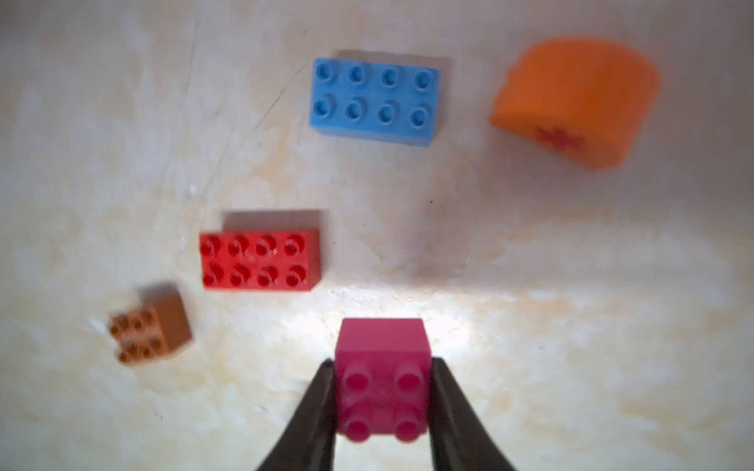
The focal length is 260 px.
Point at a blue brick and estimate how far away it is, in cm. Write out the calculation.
Pixel: (373, 100)
Edge pixels: (311, 95), (436, 108)
Span in the image = sqrt((436 - 311)^2 + (108 - 95)^2) = 126 px
True span ≈ 6.6 cm
Distance from the camera = focal length * true span / span in the image = 260 * 6.6 / 126 = 13.6 cm
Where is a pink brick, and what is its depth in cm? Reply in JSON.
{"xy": [383, 354], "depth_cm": 8.6}
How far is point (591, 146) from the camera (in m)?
0.128
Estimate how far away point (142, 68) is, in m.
0.165
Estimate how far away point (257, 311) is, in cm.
17.6
